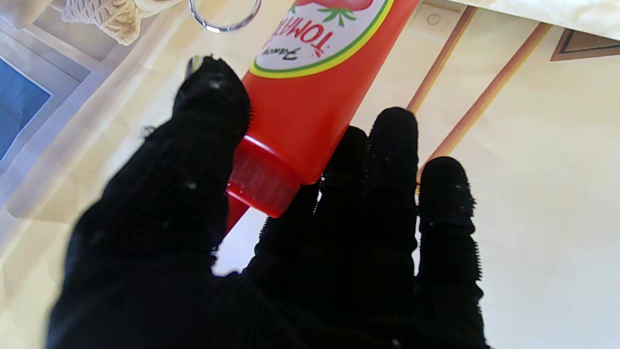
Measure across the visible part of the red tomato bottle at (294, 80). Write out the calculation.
Physical size ≈ 4.8 cm
Opposite edges: (256, 59), (354, 114)
Size in the image = sqrt((354 - 256)^2 + (114 - 59)^2) = 112 px
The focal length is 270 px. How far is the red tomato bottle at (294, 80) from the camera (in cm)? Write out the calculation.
Depth = focal length * physical size / size in the image = 270 * 4.8 / 112 = 11.6 cm
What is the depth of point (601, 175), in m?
0.207
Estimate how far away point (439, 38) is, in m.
0.291
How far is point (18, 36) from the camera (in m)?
0.430
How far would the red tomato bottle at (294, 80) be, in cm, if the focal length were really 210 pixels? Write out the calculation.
Depth = focal length * physical size / size in the image = 210 * 4.8 / 112 = 9.0 cm
